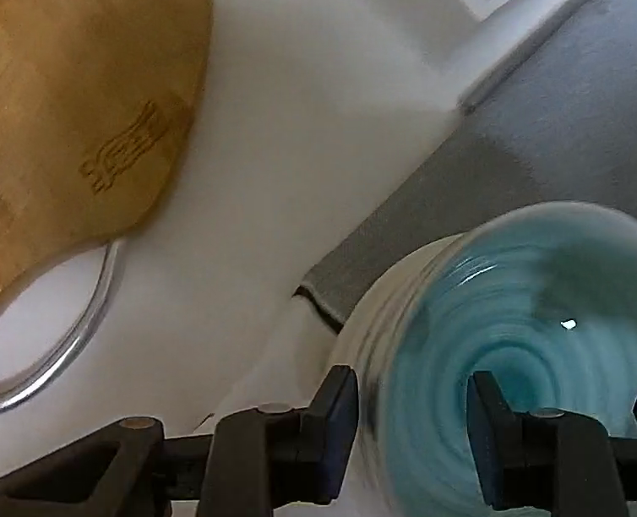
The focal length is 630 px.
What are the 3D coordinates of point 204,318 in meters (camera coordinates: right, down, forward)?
(-0.044, 0.023, 0.241)

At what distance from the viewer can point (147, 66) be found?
0.775ft

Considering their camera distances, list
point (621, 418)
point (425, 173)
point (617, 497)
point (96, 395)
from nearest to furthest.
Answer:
1. point (617, 497)
2. point (621, 418)
3. point (96, 395)
4. point (425, 173)

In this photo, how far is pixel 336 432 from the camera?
116 millimetres

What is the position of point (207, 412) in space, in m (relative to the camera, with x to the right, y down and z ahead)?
(-0.043, 0.058, 0.236)

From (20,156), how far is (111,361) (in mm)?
85

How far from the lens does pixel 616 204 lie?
0.28 m

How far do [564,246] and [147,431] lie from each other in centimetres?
12.7

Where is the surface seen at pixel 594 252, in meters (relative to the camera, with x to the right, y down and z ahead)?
(0.080, -0.002, 0.173)

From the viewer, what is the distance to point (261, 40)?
262 mm

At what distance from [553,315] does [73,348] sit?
170mm

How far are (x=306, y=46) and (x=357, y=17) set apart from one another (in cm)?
2.9

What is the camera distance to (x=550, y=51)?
0.915 feet

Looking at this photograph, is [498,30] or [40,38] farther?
[498,30]

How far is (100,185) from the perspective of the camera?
0.23 m

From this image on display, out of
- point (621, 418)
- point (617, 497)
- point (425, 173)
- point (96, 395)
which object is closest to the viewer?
point (617, 497)

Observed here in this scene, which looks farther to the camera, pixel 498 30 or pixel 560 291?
pixel 498 30

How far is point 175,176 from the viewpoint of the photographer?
247 mm

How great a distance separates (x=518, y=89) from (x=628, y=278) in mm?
131

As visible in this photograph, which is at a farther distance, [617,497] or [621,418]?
[621,418]

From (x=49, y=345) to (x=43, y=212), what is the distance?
49 millimetres

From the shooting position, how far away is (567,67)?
0.28 meters

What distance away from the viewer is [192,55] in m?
0.24
